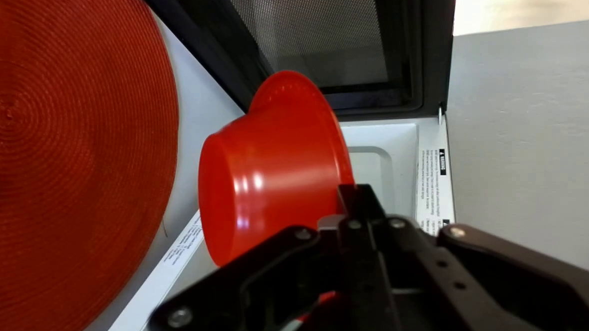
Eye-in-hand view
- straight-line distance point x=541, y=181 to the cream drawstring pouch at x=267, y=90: not found
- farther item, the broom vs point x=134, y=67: not in view
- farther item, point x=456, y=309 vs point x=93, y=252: point x=93, y=252
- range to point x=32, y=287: 266 mm
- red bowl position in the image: x=282, y=176
